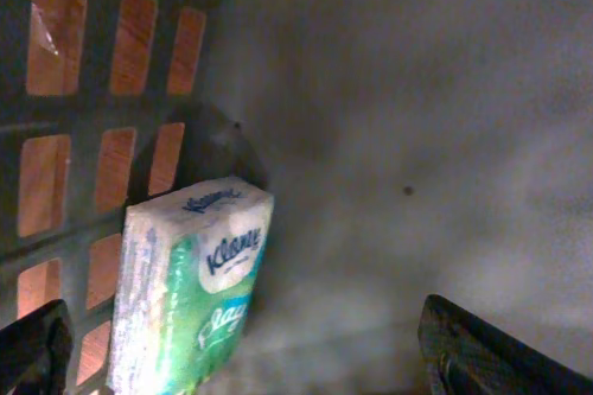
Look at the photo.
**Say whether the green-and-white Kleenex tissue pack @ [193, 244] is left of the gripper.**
yes

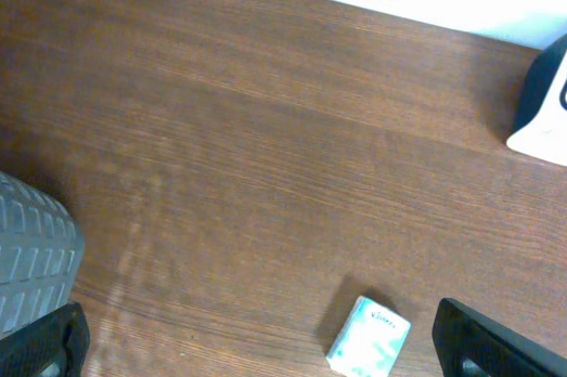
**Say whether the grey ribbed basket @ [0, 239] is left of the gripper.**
yes

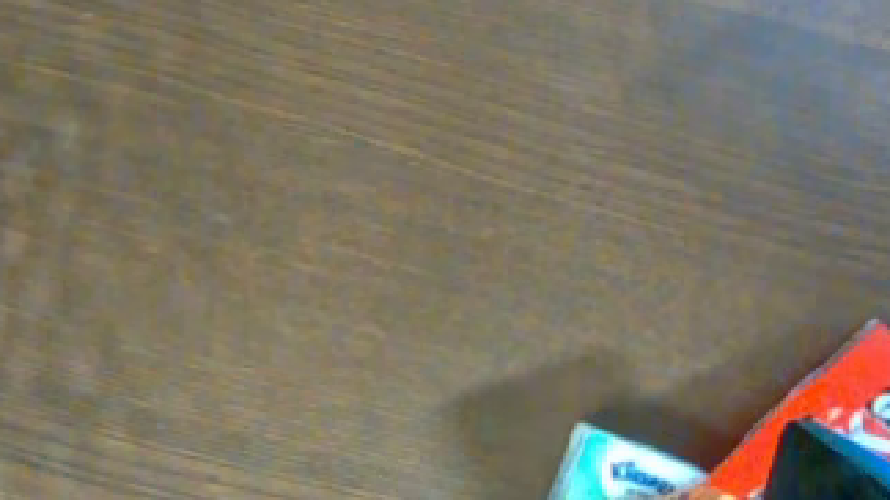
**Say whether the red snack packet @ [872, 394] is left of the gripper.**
no

